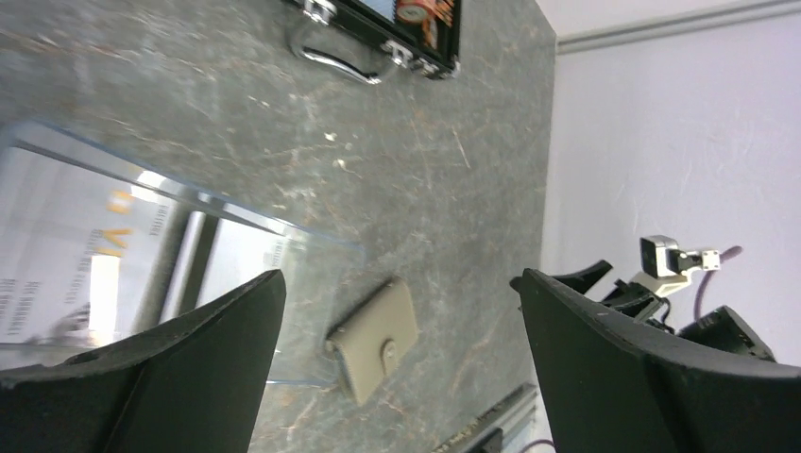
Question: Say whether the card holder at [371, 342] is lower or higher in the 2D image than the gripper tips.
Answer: In the 2D image, the card holder at [371, 342] appears lower than the gripper tips.

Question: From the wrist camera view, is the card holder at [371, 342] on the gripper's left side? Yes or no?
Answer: yes

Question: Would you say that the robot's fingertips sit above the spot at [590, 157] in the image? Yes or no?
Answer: No.

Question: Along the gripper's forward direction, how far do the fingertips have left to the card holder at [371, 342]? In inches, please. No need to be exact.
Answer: The card holder at [371, 342]: 3 inches.

